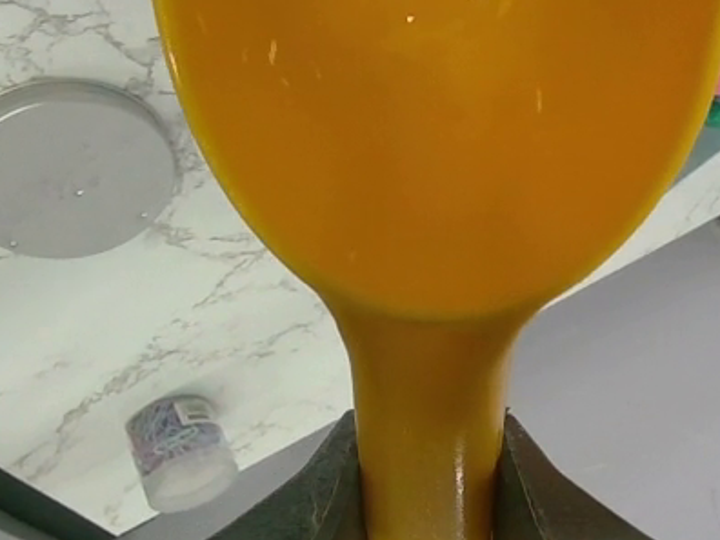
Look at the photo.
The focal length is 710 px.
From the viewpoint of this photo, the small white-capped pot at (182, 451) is 18 inches away.
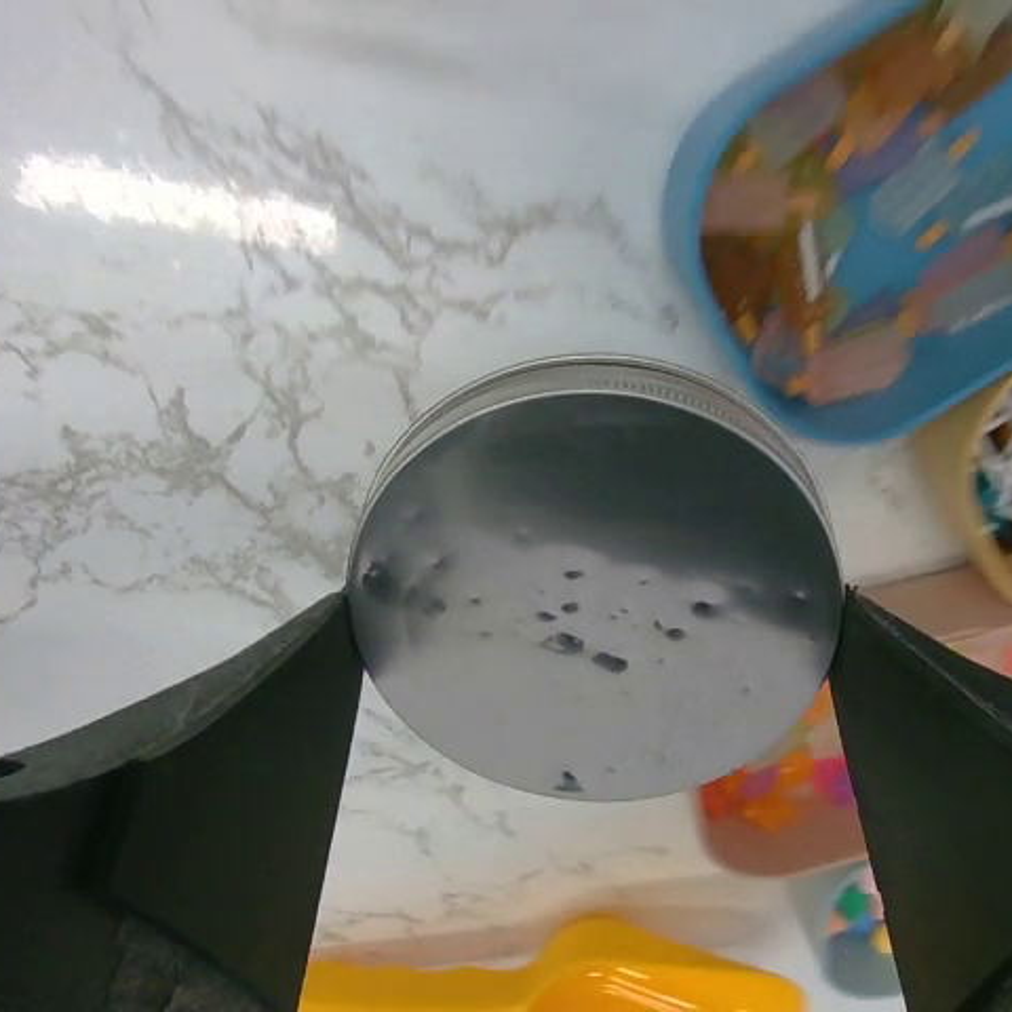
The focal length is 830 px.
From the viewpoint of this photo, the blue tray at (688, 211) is 8 inches away.
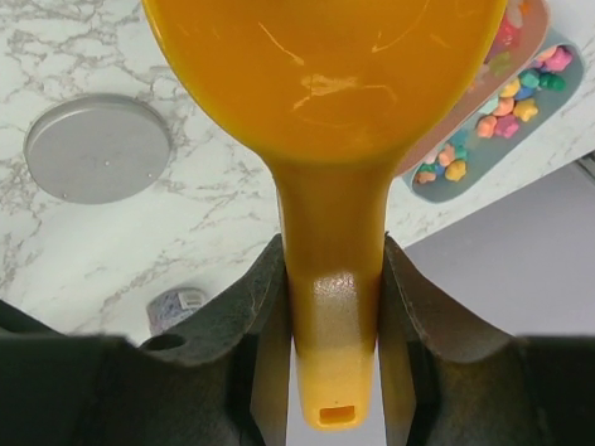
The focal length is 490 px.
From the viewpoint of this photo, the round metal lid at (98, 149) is 12 inches away.
